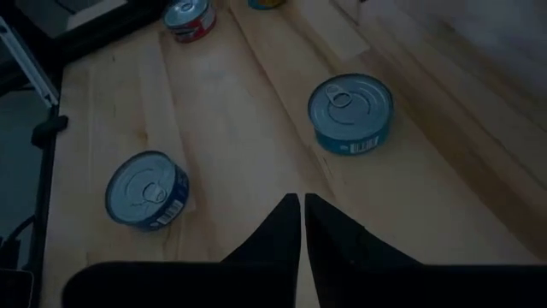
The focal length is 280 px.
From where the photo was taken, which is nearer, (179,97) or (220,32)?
(179,97)

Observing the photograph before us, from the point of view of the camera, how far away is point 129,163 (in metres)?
0.32

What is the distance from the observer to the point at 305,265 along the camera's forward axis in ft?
0.82

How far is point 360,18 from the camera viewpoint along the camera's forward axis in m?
0.39

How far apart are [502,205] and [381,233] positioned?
0.10 meters

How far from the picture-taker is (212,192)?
0.31 meters

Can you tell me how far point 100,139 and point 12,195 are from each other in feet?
0.47

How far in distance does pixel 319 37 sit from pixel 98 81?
0.38 m

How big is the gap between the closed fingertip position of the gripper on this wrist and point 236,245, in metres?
0.19

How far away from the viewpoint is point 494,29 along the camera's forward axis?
324mm

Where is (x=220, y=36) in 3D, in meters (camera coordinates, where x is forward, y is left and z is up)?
(0.450, 0.090, 0.193)

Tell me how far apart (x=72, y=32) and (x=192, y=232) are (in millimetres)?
511

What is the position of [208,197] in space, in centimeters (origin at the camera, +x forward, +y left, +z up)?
(30.8, 7.4, -4.7)

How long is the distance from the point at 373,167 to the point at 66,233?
1.197 ft

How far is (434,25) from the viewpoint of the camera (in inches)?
13.77

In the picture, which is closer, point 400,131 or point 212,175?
point 400,131

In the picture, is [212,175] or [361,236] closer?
[361,236]

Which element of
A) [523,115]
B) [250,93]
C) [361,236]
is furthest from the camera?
[250,93]

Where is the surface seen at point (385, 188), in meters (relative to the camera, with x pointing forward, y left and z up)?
(0.265, -0.105, -0.032)

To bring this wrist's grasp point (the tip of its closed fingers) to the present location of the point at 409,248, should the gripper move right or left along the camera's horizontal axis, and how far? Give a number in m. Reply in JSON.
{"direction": "right", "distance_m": 0.104}

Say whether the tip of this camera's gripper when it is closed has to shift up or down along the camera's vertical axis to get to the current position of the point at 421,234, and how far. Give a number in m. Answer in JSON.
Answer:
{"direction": "down", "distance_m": 0.050}

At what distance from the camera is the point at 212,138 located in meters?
0.35

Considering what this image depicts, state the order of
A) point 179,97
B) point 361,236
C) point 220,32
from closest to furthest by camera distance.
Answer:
point 361,236, point 179,97, point 220,32

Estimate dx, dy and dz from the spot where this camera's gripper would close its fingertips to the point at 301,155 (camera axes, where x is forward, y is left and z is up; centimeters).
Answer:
(19.6, -1.8, 1.8)

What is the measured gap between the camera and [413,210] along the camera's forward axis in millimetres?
249

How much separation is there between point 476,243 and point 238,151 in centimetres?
24.5

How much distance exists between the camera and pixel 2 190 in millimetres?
397
